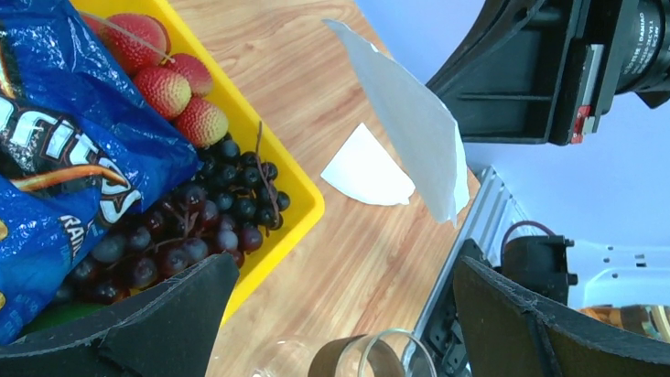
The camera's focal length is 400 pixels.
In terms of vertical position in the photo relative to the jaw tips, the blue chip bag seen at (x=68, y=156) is further up.
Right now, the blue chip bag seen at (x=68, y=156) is 147 millimeters from the gripper tips.
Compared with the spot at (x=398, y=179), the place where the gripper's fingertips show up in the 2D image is lower.
